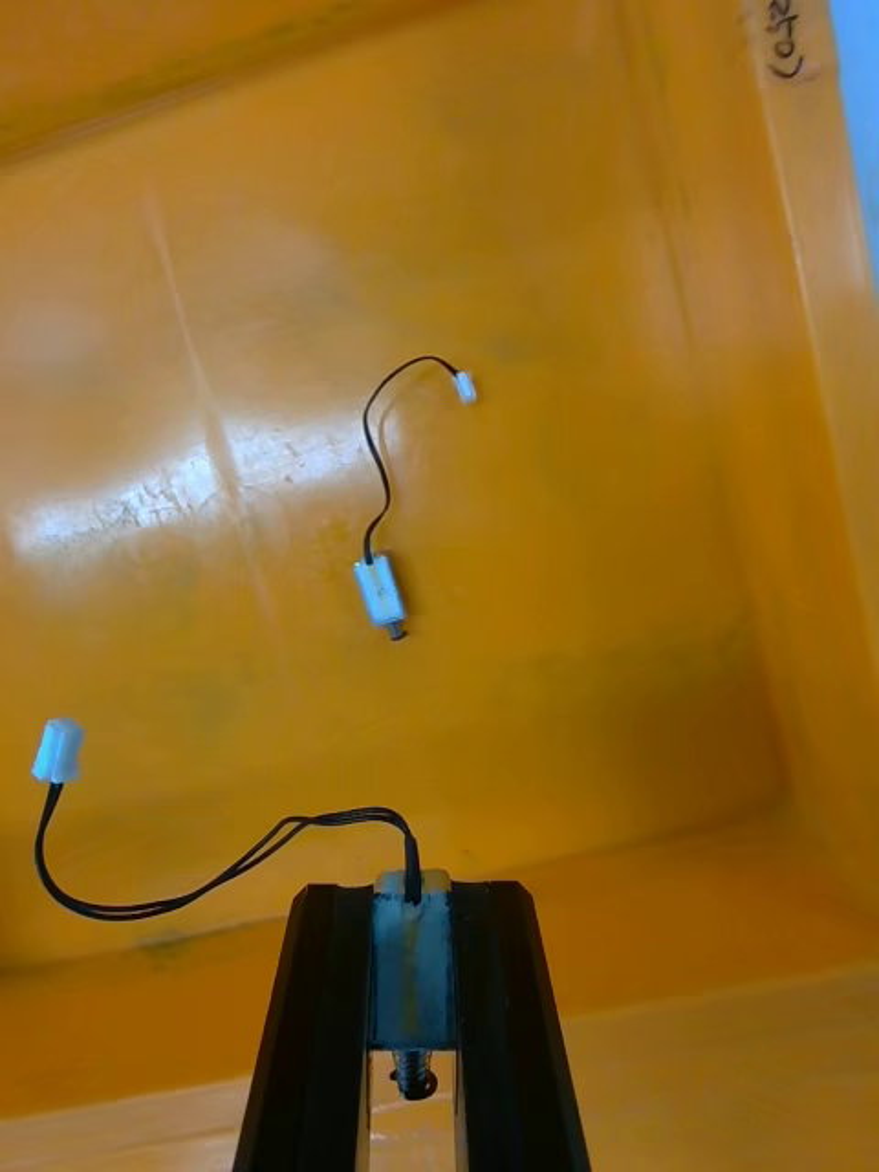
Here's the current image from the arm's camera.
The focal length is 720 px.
[request] Estimate how far from the lens the white plug seen at <55, 751> is. Roughly is fine.
[reply] Around 25cm.
[request] Confirm or deny: the white plug seen at <55, 751> is wider than 3cm. Return a boolean.
[reply] False
